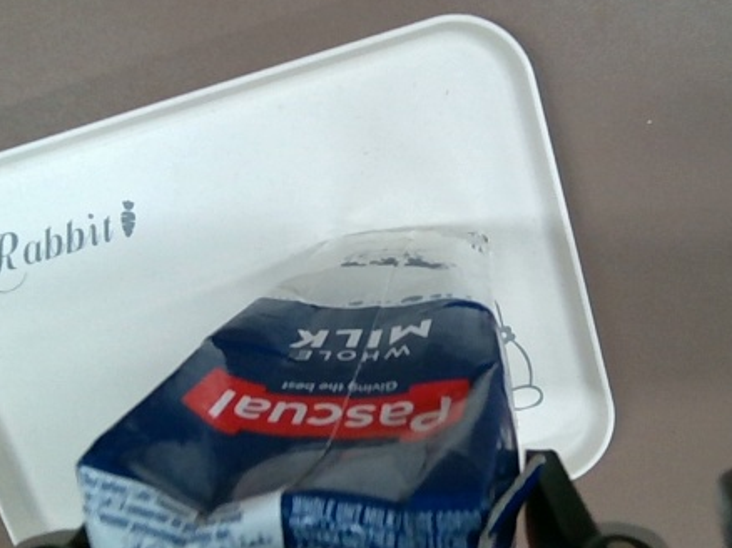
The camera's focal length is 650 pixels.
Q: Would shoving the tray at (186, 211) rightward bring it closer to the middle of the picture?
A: yes
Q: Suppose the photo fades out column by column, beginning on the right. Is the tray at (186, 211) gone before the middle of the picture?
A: no
